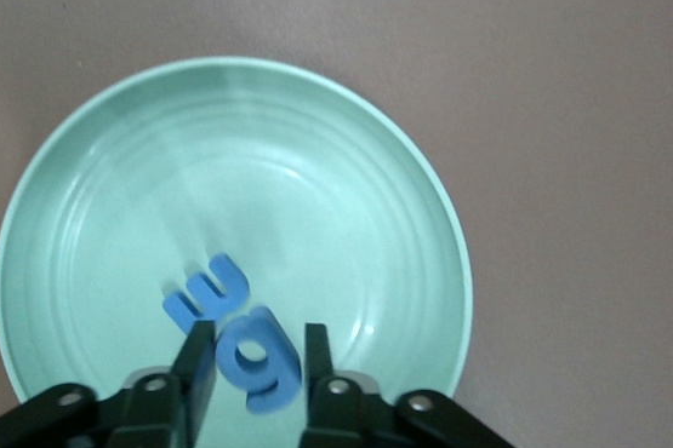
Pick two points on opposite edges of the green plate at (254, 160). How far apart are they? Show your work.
Real span ~ 18.8 cm
Edge pixels: (3, 228), (460, 228)
Span in the image = 460 - 3 = 457 px
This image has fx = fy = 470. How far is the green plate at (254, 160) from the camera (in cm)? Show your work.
Distance = focal length * real span / span in the image = 470 * 18.8 / 457 = 19.3 cm
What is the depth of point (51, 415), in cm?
10.3
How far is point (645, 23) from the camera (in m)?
0.207
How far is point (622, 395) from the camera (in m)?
0.215
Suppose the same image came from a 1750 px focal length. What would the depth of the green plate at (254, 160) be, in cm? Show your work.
Distance = focal length * real span / span in the image = 1750 * 18.8 / 457 = 72.0 cm
